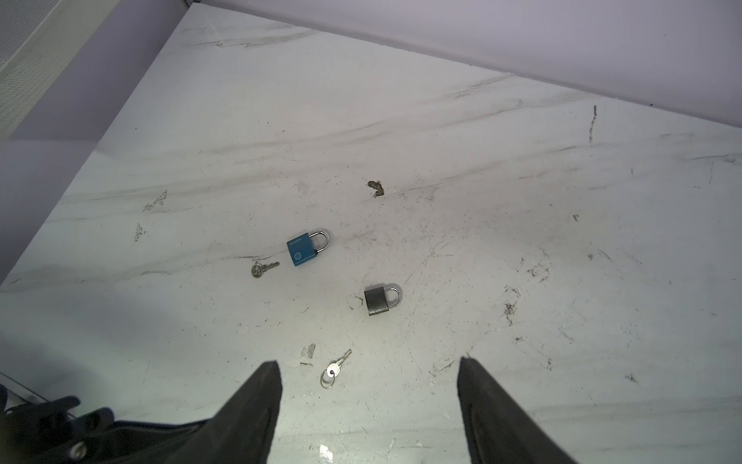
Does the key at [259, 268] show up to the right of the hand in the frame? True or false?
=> False.
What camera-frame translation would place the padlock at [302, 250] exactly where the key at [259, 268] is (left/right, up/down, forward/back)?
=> 2.7 inches left; 1.0 inches down; 0.4 inches forward.
